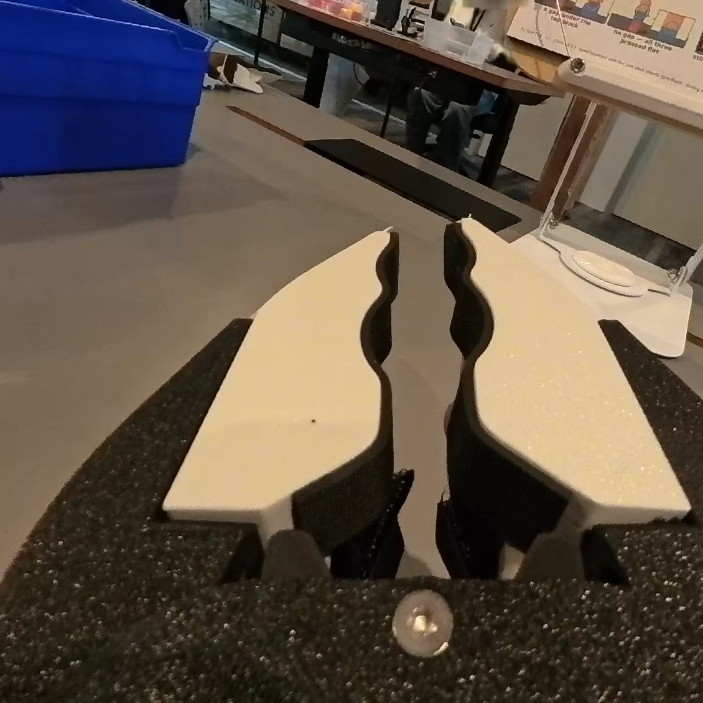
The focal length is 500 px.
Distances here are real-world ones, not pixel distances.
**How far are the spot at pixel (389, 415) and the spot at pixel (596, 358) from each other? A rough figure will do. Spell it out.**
Four centimetres

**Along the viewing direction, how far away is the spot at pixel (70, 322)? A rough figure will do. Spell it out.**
Twenty-five centimetres

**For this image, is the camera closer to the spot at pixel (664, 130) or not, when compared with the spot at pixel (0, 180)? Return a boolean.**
False

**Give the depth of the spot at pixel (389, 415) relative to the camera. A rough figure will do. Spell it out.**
Eight centimetres

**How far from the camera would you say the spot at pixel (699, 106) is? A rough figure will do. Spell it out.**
Thirty-two centimetres

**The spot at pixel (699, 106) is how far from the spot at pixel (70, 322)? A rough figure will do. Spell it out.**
Forty-three centimetres

